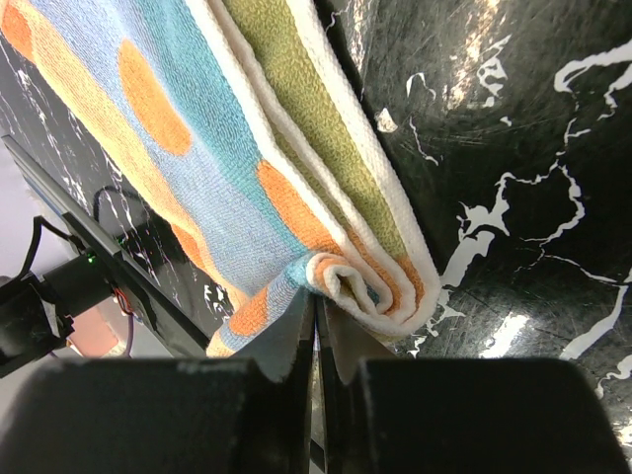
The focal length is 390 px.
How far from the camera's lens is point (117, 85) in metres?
0.162

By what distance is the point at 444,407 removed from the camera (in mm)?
32

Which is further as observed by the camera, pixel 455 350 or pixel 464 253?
pixel 455 350

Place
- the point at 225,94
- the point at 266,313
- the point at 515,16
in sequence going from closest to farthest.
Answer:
the point at 515,16
the point at 225,94
the point at 266,313

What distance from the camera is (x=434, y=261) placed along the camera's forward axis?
11.6 centimetres

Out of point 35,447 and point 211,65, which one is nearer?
point 35,447

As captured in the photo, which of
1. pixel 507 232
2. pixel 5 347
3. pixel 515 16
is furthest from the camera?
pixel 5 347

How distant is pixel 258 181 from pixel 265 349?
0.064 meters

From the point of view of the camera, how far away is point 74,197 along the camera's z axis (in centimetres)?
43.9

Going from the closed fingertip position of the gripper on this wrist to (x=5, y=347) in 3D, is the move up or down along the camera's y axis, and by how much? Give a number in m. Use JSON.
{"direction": "down", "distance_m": 0.087}

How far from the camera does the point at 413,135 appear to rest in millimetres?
100

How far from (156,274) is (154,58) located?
26.3 centimetres

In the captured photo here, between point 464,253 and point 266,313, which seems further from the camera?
point 266,313

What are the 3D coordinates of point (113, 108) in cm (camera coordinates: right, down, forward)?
(-9.4, -6.0, 17.4)

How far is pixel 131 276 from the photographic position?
424 mm

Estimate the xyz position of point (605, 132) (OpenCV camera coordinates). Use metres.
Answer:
(0.053, -0.020, 0.071)

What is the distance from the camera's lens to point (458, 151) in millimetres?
93

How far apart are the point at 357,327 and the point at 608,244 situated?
58 mm

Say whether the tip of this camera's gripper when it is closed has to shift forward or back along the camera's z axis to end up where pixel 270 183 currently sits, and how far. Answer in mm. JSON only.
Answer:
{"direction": "back", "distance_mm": 24}

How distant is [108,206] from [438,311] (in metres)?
0.334

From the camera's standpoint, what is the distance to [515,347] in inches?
4.37

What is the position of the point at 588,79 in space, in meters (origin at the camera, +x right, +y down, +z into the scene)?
(0.048, -0.029, 0.069)

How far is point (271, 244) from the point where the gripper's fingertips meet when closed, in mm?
25

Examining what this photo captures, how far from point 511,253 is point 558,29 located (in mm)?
50

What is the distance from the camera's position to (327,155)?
0.113 meters

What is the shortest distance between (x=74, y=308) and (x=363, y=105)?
47.0 centimetres

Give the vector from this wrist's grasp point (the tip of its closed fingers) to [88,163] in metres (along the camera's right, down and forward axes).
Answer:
(-0.196, -0.086, 0.177)
